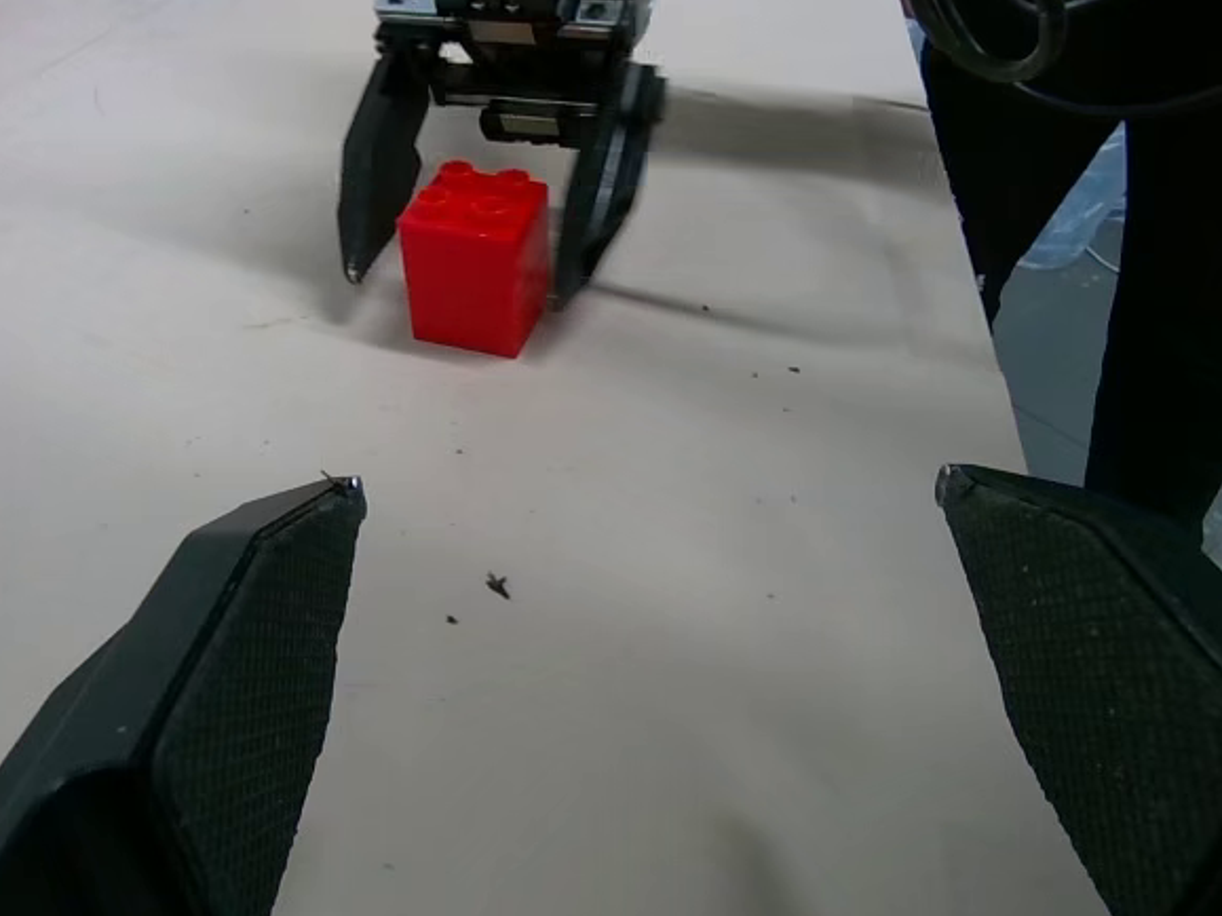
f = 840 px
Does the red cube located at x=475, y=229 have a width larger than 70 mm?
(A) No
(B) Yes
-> A
